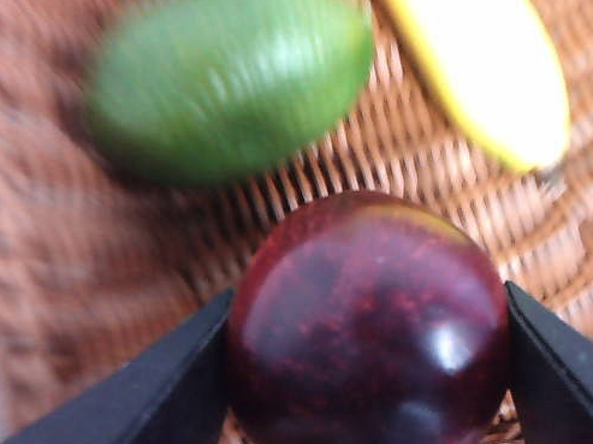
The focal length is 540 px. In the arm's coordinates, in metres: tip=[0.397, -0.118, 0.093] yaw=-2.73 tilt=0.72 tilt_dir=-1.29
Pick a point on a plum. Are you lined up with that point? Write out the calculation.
Plum: at (368, 326)
Spot straight below the gripper: (375, 301)
Error right in the picture ≈ -0.005 m
Error up in the picture ≈ -0.009 m
Picture right, in the arm's axes = (cos(yaw), sin(yaw)) = (cos(-2.73), sin(-2.73)) = (-0.916, -0.400)
Picture up, in the arm's axes = (-sin(yaw), cos(yaw)) = (0.400, -0.916)
Move = error right · picture right + error up · picture up = -0.005 · (-0.916, -0.400) + (-0.009) · (0.400, -0.916) = (0.001, 0.010) m
Target = tip + move = (0.397, -0.118) + (0.001, 0.010) = (0.398, -0.108) m
Distance to move = √(0.001² + 0.010²) = 0.010 m
Lined up (within 0.02 m)? 0.010 < 0.02, so yes
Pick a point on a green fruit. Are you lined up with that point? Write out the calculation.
Green fruit: at (230, 74)
Spot straight below the gripper: (375, 301)
Error right in the picture ≈ -0.037 m
Error up in the picture ≈ 0.056 m
Picture right, in the arm's axes = (cos(yaw), sin(yaw)) = (cos(-2.73), sin(-2.73)) = (-0.916, -0.400)
Picture up, in the arm's axes = (-sin(yaw), cos(yaw)) = (0.400, -0.916)
Move = error right · picture right + error up · picture up = -0.037 · (-0.916, -0.400) + 0.056 · (0.400, -0.916) = (0.056, -0.036) m
Target = tip + move = (0.397, -0.118) + (0.056, -0.036) = (0.453, -0.154) m
Distance to move = √(0.056² + (-0.036)²) = 0.067 m
Lined up (within 0.02 m)? 0.067 ≥ 0.02, so no
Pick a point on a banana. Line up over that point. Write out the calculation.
Banana: at (458, 25)
Spot straight below the gripper: (375, 301)
Error right in the picture ≈ 0.028 m
Error up in the picture ≈ 0.084 m
Picture right, in the arm's axes = (cos(yaw), sin(yaw)) = (cos(-2.73), sin(-2.73)) = (-0.916, -0.400)
Picture up, in the arm's axes = (-sin(yaw), cos(yaw)) = (0.400, -0.916)
Move = error right · picture right + error up · picture up = 0.028 · (-0.916, -0.400) + 0.084 · (0.400, -0.916) = (0.008, -0.088) m
Target = tip + move = (0.397, -0.118) + (0.008, -0.088) = (0.405, -0.206) m
Distance to move = √(0.008² + (-0.088)²) = 0.088 m
Lined up before moving (within 0.02 m)? 0.088 ≥ 0.02, so no
